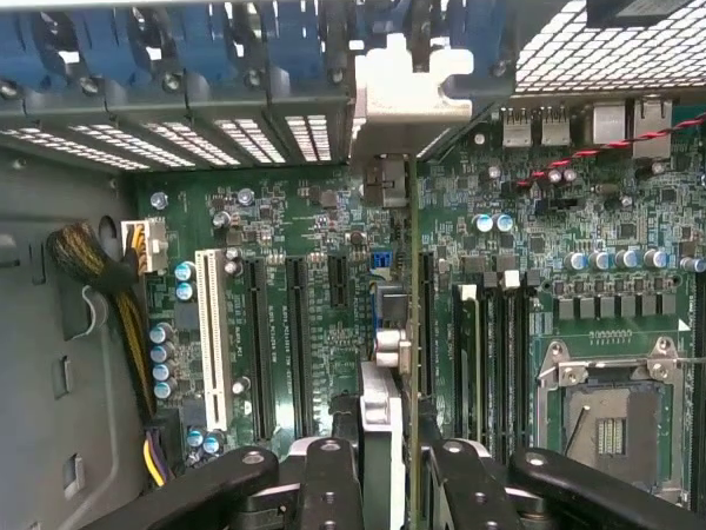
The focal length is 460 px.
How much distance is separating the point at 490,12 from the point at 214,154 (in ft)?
0.39

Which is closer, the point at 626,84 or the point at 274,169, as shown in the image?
the point at 626,84

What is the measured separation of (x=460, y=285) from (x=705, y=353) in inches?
5.11

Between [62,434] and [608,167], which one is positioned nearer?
[62,434]

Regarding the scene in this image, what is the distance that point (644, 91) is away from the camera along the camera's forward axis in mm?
187

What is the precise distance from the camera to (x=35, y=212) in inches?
6.25

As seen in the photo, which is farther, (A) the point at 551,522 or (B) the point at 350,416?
(B) the point at 350,416

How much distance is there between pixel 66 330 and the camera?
173 mm

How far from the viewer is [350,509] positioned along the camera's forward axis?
79 millimetres

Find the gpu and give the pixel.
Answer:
[412, 338]

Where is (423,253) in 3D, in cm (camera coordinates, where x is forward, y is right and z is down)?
(21.7, 3.3, -0.5)

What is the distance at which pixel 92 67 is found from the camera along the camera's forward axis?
105 millimetres

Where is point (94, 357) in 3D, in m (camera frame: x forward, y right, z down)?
(0.193, -0.108, 0.039)

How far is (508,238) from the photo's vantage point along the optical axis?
0.746ft

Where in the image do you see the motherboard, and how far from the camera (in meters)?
(544, 218), 0.228 meters

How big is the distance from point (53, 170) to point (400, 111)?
0.14 m

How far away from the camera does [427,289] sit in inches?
8.67

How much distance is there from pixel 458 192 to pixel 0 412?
198mm

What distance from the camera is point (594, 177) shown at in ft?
0.75
